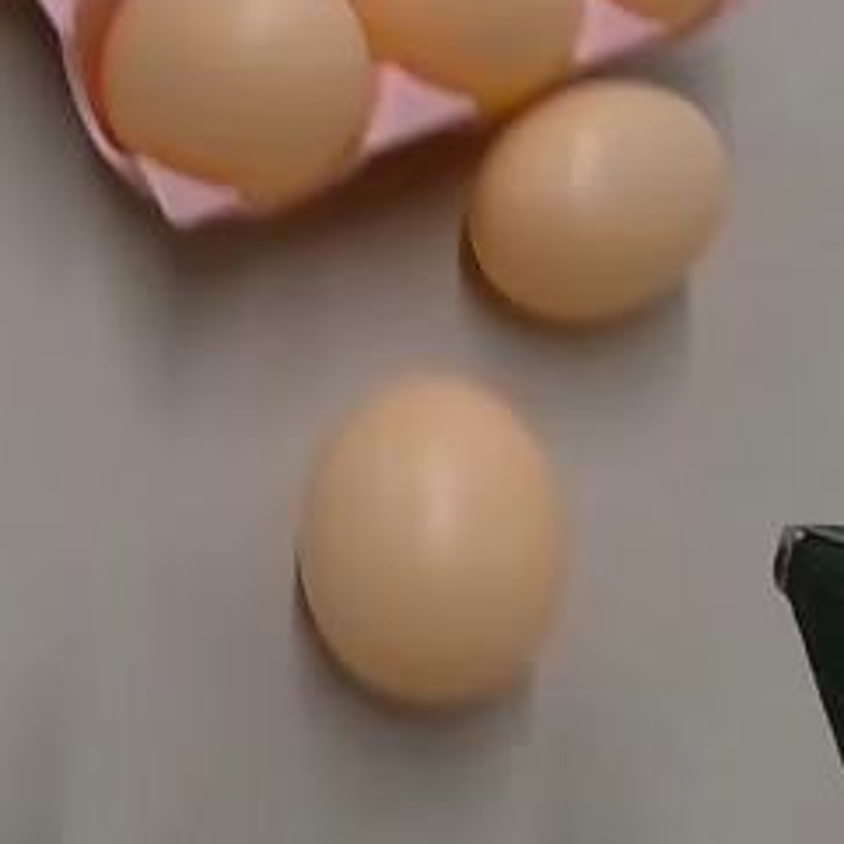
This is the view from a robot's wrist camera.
> how wide the egg seen at (432, 551) is? Use a full sentence.
To grasp the egg seen at (432, 551), the gripper must open about 0.038 m.
> distance from camera to the egg seen at (432, 551)? Use a full sentence.
The camera is separated from the egg seen at (432, 551) by 0.185 m.
